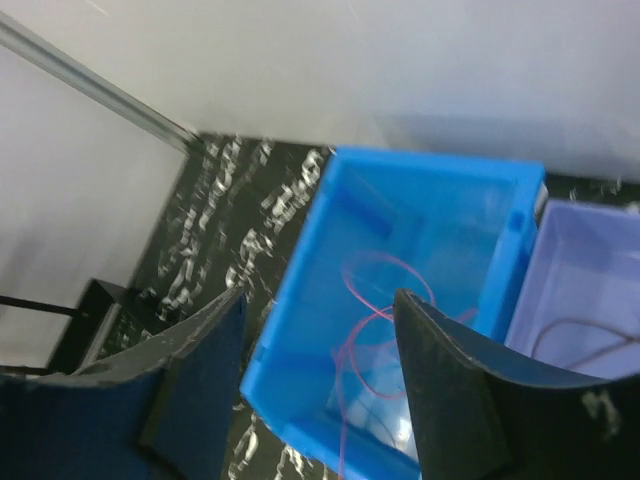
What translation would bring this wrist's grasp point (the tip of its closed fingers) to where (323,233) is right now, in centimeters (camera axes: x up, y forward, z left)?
(2.8, 15.8, -0.1)

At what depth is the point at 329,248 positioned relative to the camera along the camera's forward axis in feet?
1.039

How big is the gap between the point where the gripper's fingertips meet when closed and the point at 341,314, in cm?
20.5

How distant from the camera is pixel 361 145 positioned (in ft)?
1.413

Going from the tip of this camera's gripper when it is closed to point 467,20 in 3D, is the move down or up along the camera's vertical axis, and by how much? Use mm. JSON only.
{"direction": "up", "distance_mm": 137}

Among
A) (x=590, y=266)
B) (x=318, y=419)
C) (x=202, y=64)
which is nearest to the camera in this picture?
(x=590, y=266)

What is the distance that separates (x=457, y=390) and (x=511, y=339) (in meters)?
0.182

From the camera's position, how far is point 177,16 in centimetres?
30.9

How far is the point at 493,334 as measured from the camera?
213 millimetres

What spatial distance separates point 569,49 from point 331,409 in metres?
0.321

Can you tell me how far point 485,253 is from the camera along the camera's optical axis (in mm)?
329

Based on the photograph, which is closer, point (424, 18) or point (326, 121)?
point (424, 18)

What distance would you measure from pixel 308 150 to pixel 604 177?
12.22 inches

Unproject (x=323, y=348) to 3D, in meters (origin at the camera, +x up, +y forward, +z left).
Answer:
(-0.090, 0.340, 0.000)

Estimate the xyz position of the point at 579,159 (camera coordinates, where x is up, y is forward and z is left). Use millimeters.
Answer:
(63, 289, -191)

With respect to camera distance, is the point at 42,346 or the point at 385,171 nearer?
the point at 385,171

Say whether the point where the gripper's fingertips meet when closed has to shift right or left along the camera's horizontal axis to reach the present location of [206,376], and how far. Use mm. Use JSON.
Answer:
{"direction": "left", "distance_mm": 28}

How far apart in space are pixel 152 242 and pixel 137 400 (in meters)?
0.605

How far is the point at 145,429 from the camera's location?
0.214ft

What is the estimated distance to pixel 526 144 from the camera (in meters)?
0.297

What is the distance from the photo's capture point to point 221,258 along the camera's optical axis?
20.30 inches

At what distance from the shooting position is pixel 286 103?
39.8 centimetres

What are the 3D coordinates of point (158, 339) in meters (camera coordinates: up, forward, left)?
(-0.023, 0.094, 0.040)

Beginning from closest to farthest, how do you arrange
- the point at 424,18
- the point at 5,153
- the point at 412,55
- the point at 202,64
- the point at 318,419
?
the point at 424,18
the point at 412,55
the point at 318,419
the point at 202,64
the point at 5,153

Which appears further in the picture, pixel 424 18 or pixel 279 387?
pixel 279 387

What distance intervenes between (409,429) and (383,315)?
96mm

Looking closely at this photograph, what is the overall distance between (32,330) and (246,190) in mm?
388
